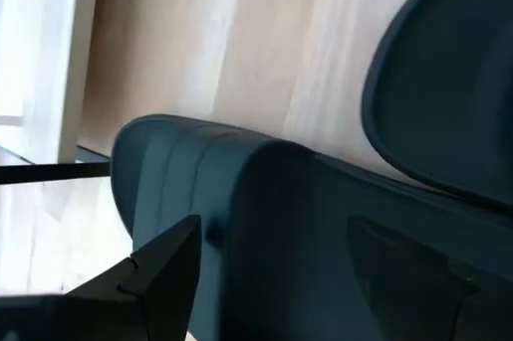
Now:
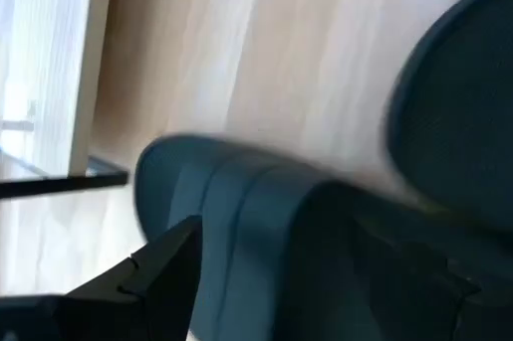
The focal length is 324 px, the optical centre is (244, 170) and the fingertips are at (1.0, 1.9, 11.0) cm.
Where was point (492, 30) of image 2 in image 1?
[464, 1]
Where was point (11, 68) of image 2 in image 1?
[0, 66]
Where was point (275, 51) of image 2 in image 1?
[259, 40]
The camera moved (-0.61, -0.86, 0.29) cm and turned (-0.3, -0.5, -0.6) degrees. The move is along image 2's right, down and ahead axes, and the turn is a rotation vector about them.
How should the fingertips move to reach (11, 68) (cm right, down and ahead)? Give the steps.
Match in image 1: (0, 66)
Lens distortion: small
With the camera's turn undone = (0, 66) rotated by (0.3, 0.5, 0.6) degrees = (5, 62)
Shift in x = 5 - 11 = -6 px, too small to triangulate
Depth by eye ~ 23.2 cm
Right of the camera ~ -17.0 cm
Down from the camera ~ -7.4 cm
Offset = (right, down, depth) - fingertips = (-17.0, -7.4, 23.2) - (1.0, 1.9, 11.0) = (-18.0, -9.3, 12.2) cm
Would the fingertips close on that exact spot? no
